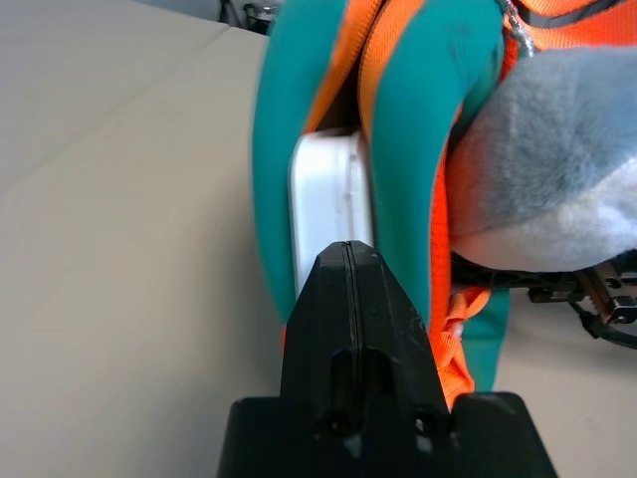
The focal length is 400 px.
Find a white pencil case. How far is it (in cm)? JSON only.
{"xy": [328, 210], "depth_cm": 13.7}
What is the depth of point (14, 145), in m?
0.389
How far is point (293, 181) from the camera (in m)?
0.138
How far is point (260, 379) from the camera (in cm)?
27.6
